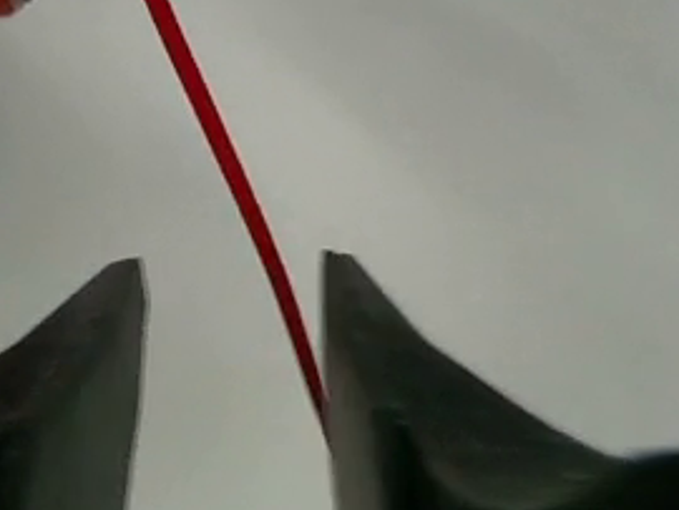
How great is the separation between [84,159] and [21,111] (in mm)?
60

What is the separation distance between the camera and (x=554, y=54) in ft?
1.628

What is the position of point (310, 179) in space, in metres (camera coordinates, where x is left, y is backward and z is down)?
(0.015, -0.492, -0.038)

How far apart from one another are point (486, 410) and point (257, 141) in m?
0.428

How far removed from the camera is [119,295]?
0.127m

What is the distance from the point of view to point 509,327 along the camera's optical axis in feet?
1.428

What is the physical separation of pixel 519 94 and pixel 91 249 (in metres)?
0.227

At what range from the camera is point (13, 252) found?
510 mm

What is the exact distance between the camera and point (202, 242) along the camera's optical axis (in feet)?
1.600

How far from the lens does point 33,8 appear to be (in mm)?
594

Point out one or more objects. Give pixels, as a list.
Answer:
- long thin red cable (174,46)

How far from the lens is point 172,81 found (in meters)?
0.541

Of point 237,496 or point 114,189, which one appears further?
point 114,189

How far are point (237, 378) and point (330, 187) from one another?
10.4 centimetres

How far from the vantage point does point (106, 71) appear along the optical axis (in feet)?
1.821

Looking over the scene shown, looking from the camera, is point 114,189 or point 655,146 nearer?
point 655,146

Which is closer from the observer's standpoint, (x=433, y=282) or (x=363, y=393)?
(x=363, y=393)

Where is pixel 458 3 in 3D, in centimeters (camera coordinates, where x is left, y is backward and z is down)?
(-6.3, -52.4, -13.4)
